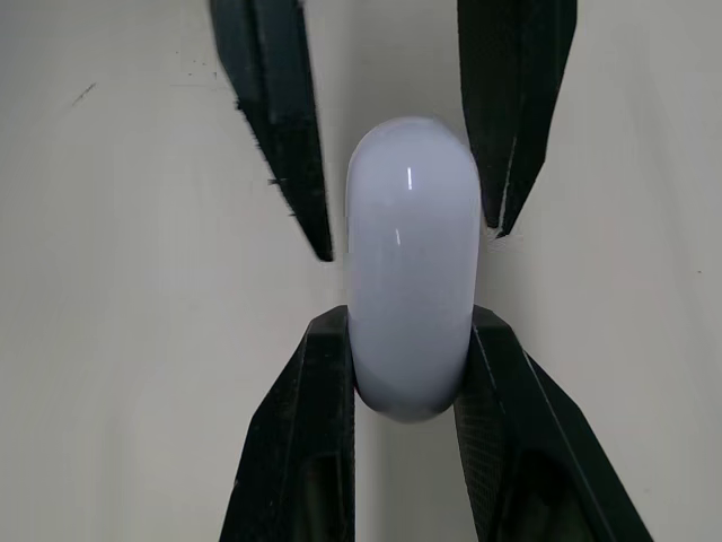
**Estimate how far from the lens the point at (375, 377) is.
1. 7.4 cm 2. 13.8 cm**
1. 7.4 cm

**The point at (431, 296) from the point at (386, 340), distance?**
1.0 cm

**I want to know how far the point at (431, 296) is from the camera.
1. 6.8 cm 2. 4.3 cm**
1. 6.8 cm

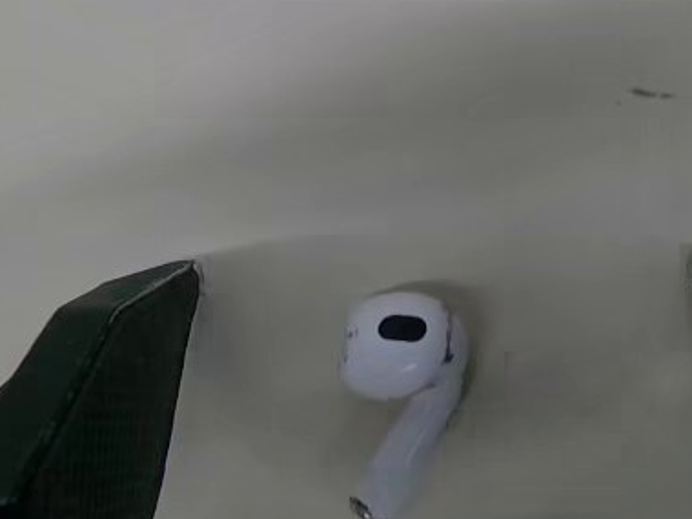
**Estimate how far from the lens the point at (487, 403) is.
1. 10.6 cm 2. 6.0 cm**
1. 10.6 cm

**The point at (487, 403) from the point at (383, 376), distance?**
1.7 cm

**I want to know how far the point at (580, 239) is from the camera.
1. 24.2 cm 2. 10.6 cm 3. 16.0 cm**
2. 10.6 cm

